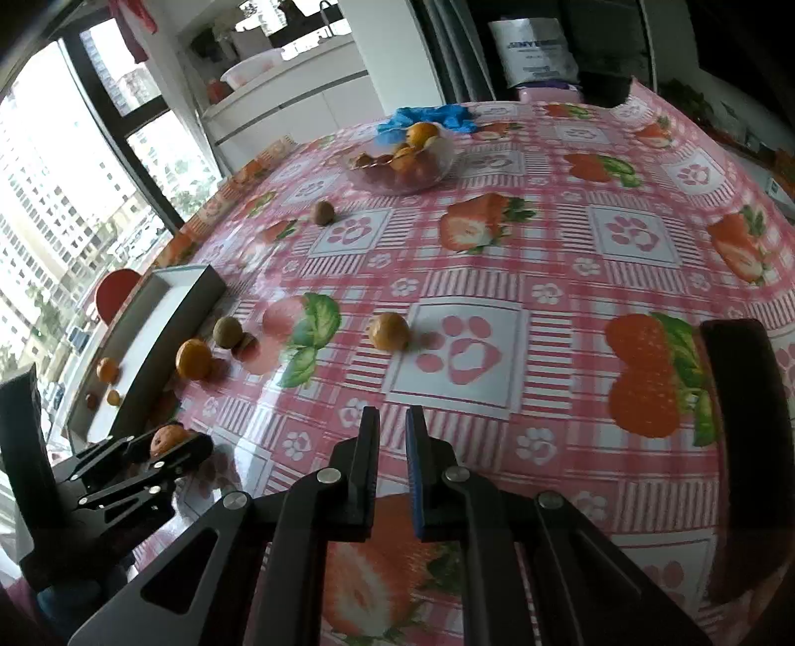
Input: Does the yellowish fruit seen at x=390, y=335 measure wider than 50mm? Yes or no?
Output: No
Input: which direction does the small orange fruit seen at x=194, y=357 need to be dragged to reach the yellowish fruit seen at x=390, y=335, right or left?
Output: right
